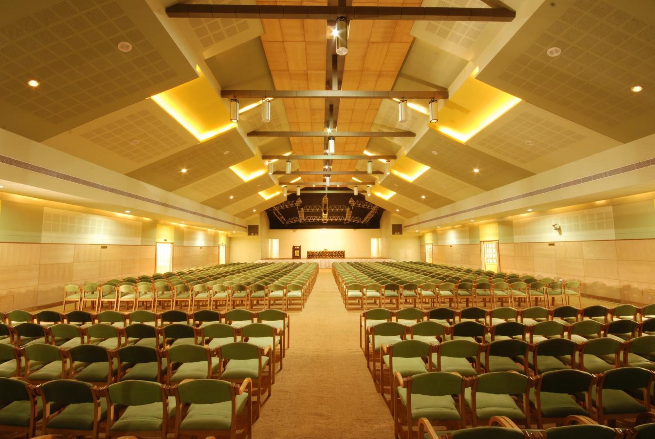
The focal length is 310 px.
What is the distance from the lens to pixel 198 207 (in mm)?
17172

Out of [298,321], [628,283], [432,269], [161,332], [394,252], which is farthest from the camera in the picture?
[394,252]

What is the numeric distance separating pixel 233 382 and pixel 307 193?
26950mm

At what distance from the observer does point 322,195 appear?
3014cm

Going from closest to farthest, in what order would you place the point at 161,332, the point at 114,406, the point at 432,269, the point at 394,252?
the point at 114,406
the point at 161,332
the point at 432,269
the point at 394,252

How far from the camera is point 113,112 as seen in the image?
7461 mm

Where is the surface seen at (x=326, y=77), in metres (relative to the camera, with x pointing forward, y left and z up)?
(8.60, 0.03, 3.88)

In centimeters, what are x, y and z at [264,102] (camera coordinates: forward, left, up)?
(851, 171, 317)

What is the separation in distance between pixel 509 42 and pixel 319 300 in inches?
359

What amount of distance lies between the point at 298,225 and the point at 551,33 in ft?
96.9

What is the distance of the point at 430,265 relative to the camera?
59.1 feet

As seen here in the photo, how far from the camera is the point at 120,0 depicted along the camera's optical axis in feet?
15.3

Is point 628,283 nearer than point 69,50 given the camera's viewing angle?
No

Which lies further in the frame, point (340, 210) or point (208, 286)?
point (340, 210)

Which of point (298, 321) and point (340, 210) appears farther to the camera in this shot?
point (340, 210)

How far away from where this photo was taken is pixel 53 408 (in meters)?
2.79

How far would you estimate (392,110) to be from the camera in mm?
11398

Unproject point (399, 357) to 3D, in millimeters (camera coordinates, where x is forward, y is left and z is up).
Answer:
(3959, -909, -1739)

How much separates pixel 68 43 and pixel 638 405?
849 cm

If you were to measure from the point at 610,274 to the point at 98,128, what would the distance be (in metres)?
16.0

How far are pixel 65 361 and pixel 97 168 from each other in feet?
24.8

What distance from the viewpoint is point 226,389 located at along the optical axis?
2.44 m

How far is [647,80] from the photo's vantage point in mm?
5539
